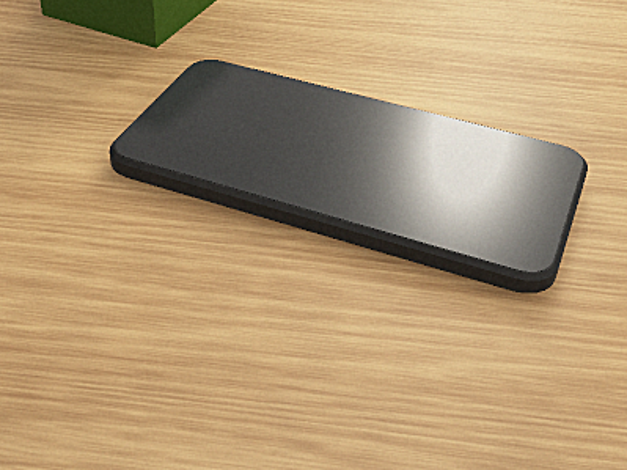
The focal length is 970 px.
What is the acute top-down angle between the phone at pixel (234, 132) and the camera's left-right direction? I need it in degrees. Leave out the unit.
22

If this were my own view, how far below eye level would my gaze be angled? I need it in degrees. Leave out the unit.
41

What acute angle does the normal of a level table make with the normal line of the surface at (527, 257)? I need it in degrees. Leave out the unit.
0

